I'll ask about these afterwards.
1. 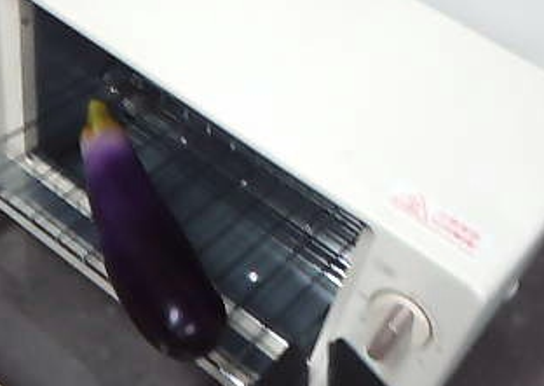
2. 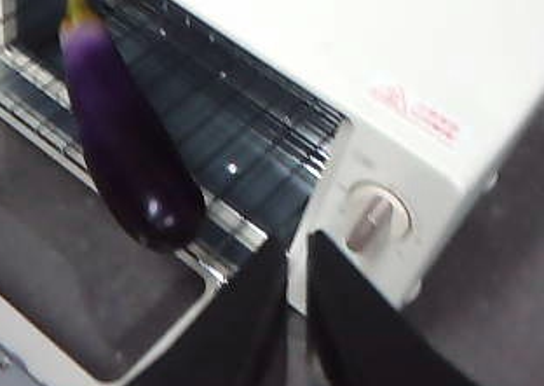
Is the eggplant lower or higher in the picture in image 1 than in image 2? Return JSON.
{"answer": "lower"}
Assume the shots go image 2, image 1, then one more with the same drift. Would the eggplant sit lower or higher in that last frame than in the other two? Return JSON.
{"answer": "lower"}
